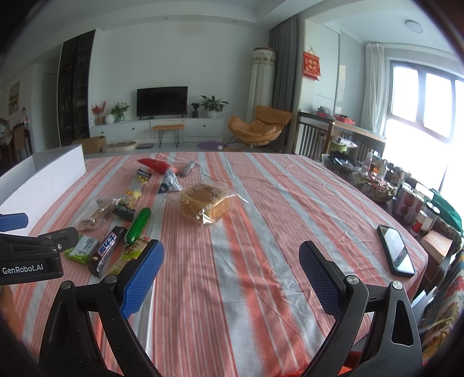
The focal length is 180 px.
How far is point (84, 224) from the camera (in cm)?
24.8
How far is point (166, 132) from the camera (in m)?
2.59
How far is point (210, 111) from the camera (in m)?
2.69
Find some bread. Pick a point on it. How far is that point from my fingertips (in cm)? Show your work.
Where the fingertips would meet: at (231, 242), depth ≈ 12.9 cm
Bread: at (205, 203), depth ≈ 28.6 cm
Ahead = object depth − fingertip depth = 28.6 − 12.9 = 15.7 cm
Right of the fingertips ≈ -4.1 cm
Down from the fingertips ≈ -2.0 cm
Distance = √(ahead² + right² + down²) = √(15.7² + (-4.1)² + (-2.0)²) = 16.3 cm
